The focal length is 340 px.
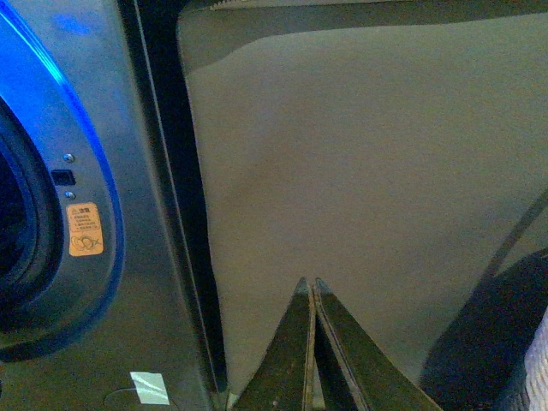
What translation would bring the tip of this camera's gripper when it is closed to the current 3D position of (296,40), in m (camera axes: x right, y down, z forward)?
(0.008, -0.139, 0.134)

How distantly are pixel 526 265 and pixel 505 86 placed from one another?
169 mm

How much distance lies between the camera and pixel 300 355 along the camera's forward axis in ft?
0.23

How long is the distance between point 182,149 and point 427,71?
198 mm

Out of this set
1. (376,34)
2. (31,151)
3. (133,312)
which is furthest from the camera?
(133,312)

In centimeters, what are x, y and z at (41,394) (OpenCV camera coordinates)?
(-29.5, 23.4, 42.8)

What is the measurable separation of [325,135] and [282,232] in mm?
97

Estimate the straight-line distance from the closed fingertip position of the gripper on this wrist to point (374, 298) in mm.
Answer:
266

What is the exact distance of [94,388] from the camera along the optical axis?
1.360 feet

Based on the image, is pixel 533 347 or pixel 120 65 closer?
pixel 120 65

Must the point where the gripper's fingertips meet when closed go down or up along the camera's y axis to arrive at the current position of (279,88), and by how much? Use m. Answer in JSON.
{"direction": "up", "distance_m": 0.111}

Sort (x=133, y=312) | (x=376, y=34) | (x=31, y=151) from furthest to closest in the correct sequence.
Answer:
(x=133, y=312) → (x=31, y=151) → (x=376, y=34)

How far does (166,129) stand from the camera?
10.71 inches

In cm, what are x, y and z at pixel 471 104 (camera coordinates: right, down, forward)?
(14.4, -7.6, 24.6)

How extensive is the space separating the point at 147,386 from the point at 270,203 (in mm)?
285

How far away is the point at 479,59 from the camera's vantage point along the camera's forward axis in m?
0.23

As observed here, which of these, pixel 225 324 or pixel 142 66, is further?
pixel 225 324

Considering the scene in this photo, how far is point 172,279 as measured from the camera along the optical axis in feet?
1.06

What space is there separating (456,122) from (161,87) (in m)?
0.22

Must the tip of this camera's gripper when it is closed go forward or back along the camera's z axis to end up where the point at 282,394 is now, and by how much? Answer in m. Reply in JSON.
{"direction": "back", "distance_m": 0.041}

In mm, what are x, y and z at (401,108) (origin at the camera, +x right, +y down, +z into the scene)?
(93, -75, 250)

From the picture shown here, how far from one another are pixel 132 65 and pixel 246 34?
82mm

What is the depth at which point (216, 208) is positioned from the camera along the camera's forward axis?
1.001ft

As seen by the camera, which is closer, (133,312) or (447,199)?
(447,199)

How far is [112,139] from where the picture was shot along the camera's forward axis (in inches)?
10.31

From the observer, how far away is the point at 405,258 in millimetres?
315

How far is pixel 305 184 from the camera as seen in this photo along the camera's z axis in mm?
286
